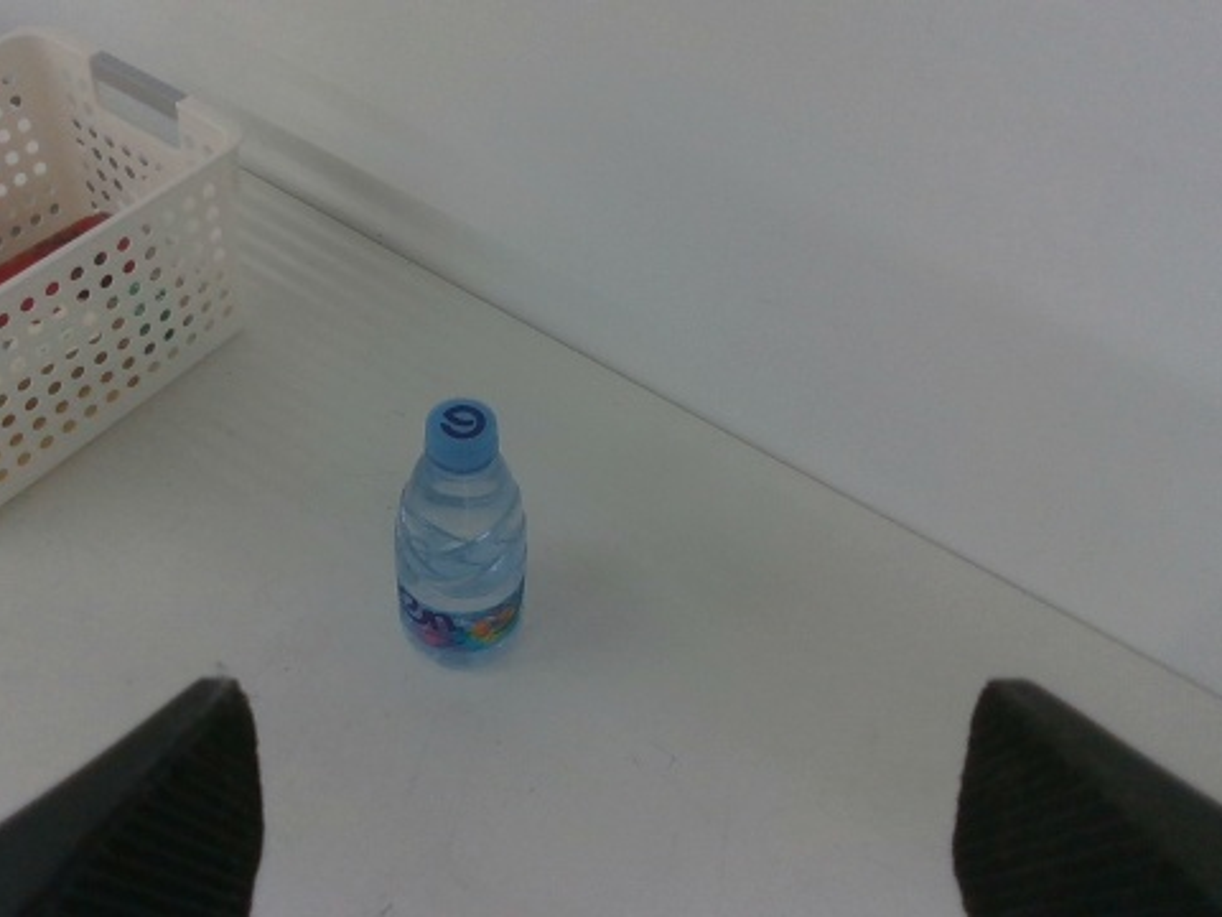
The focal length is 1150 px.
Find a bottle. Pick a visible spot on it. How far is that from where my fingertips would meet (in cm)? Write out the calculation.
Where the fingertips would meet: at (601, 775), depth: about 11.9 cm
Bottle: at (459, 526), depth: about 51.5 cm
Forward = object depth - fingertip depth = 51.5 - 11.9 = 39.6 cm
Right of the fingertips: about -3.9 cm
Down from the fingertips: about -0.5 cm
Distance = sqrt(forward^2 + right^2 + down^2) = sqrt(39.6^2 + (-3.9)^2 + (-0.5)^2) = 39.8 cm
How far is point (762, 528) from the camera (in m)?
0.688
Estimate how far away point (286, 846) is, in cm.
53.6
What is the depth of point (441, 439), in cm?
48.5
